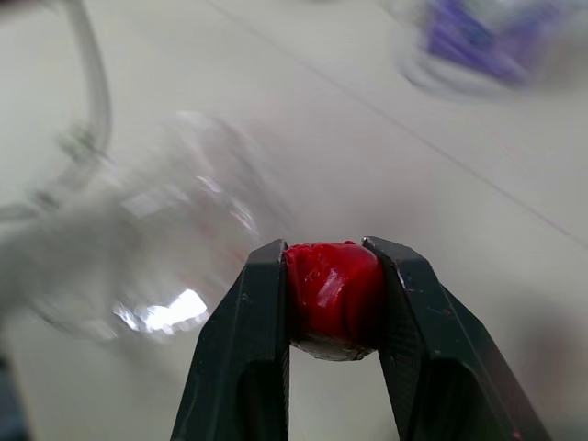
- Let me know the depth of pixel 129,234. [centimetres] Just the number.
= 31.4
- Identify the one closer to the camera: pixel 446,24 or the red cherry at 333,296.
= red cherry at 333,296
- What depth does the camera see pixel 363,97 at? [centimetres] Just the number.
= 37.8
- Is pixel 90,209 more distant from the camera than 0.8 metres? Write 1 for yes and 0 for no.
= 0
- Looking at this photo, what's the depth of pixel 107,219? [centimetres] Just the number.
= 32.3
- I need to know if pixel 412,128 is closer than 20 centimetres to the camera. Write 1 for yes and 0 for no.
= 0
